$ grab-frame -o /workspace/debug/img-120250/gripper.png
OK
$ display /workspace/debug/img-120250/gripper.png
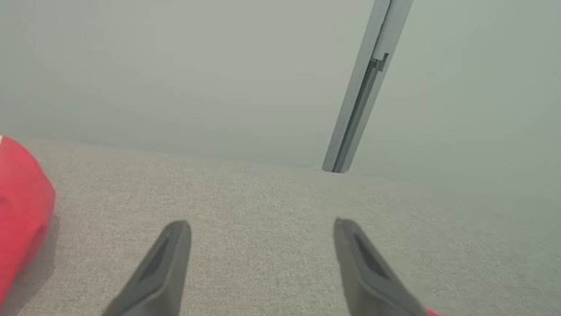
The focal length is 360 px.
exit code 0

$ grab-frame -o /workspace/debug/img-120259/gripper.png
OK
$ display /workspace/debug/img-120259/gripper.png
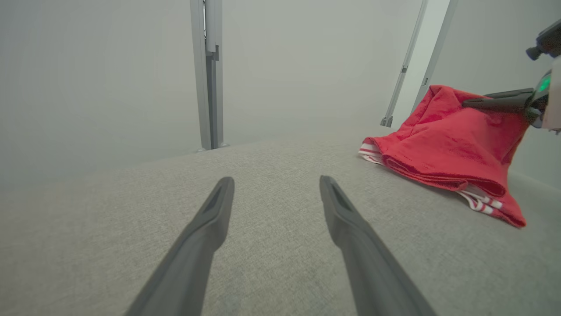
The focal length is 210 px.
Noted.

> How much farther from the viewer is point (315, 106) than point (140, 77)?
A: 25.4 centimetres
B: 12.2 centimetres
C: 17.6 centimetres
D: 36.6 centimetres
D
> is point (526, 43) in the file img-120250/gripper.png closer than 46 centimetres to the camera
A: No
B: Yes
A
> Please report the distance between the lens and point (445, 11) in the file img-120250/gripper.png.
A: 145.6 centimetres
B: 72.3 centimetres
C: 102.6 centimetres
B
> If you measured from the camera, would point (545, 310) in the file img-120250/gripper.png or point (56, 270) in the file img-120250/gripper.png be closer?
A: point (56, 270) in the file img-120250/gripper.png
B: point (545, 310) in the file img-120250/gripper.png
A
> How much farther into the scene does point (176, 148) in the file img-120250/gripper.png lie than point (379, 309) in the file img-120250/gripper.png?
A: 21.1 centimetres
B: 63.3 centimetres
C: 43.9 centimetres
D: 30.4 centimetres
B
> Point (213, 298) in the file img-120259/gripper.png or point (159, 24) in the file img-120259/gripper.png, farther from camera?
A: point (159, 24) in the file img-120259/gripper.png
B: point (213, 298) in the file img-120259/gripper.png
A
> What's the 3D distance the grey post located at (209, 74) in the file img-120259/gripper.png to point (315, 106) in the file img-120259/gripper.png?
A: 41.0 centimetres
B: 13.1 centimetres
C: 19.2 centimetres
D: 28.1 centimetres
A
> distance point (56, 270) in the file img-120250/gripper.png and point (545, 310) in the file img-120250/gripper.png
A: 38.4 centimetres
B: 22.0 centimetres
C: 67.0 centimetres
A
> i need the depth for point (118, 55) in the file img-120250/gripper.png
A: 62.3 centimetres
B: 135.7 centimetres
A
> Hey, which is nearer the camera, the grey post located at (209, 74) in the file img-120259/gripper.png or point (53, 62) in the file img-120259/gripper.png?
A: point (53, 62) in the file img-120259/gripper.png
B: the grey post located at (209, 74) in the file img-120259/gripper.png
A
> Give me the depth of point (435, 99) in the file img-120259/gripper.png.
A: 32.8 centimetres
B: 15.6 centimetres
A
